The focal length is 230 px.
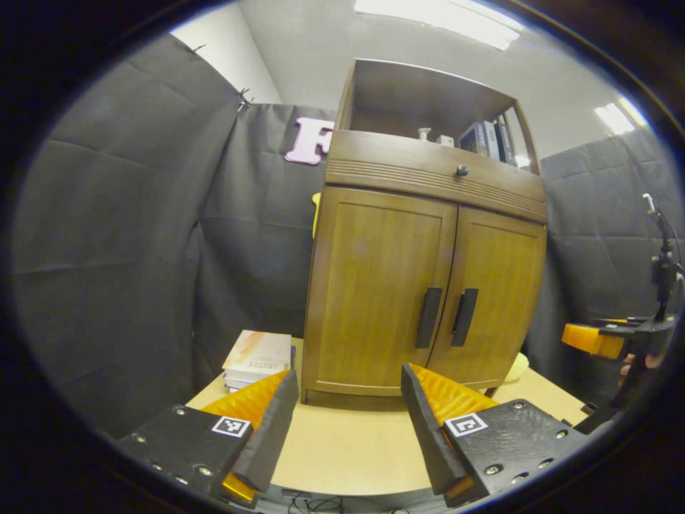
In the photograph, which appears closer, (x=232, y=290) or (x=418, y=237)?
(x=418, y=237)

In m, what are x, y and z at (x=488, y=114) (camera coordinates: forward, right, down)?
(0.588, 0.572, -0.646)

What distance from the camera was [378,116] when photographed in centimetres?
78.7

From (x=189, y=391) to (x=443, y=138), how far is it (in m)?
1.554

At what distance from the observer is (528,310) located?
0.454 meters

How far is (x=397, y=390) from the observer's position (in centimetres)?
48.3

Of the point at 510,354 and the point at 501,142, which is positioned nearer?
the point at 510,354

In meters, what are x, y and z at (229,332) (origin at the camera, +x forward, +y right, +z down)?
(0.923, -0.533, 0.398)

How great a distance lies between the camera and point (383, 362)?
479 millimetres

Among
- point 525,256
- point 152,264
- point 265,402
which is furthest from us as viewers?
point 152,264

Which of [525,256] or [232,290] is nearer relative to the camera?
[525,256]

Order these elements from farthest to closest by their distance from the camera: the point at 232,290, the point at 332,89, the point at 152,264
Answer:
the point at 332,89, the point at 232,290, the point at 152,264

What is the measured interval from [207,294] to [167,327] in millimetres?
275

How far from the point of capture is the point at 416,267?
460 millimetres

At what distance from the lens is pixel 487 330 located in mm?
463

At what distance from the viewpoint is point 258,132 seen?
97.8cm

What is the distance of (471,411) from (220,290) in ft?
3.422

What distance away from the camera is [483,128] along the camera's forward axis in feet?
1.825

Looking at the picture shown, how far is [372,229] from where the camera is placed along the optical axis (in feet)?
1.499

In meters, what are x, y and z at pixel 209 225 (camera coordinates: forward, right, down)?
(0.892, -0.598, -0.160)

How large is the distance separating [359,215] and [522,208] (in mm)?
422

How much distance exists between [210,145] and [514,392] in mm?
1712

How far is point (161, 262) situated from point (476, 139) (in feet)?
4.035
